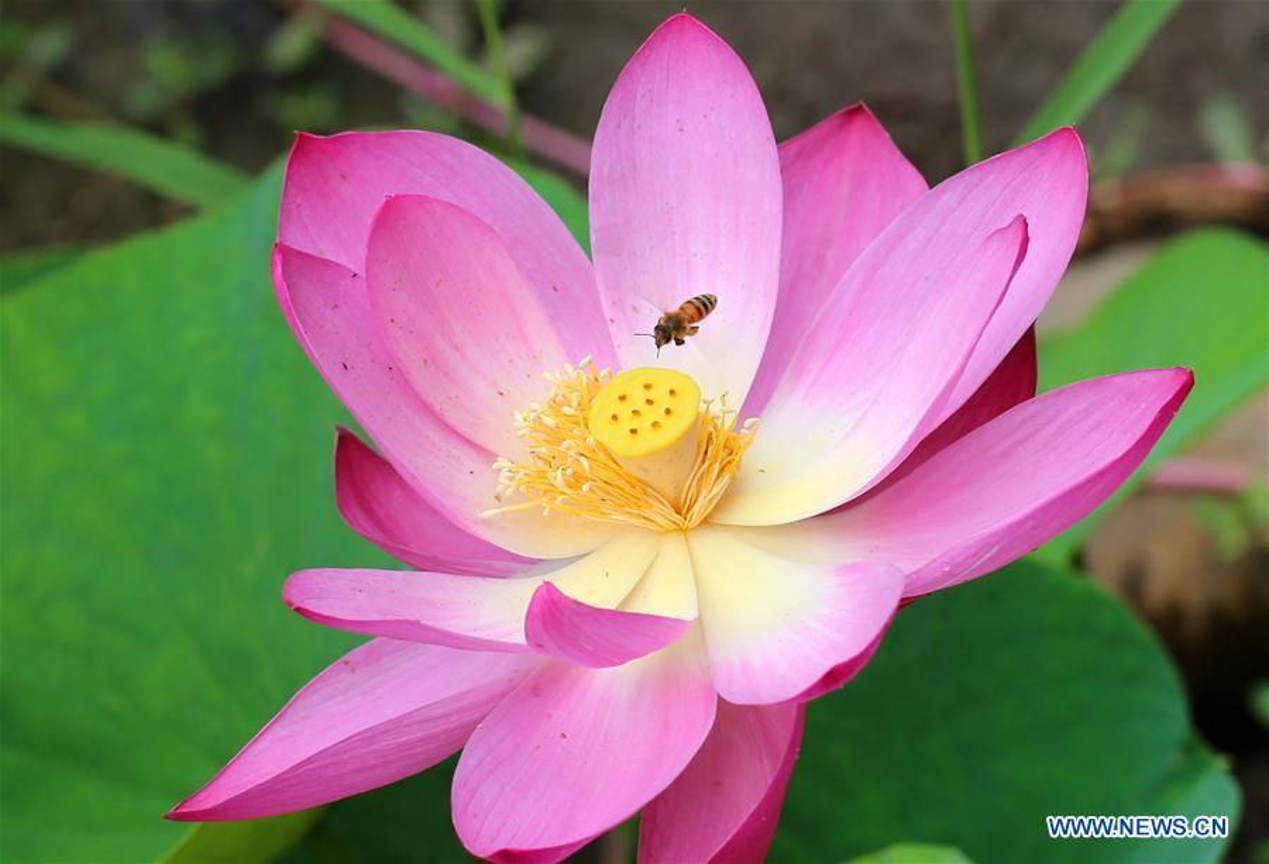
how wide is the yellow seed pod, more than 5 cm? Answer: no
I'm curious how wide the honey bee is. Answer: approximately 0.5 cm
What's the biggest dimension of the honey bee? Answer: approximately 1.4 cm
What does the flower center measure lengthwise? Answer: approximately 4.6 cm
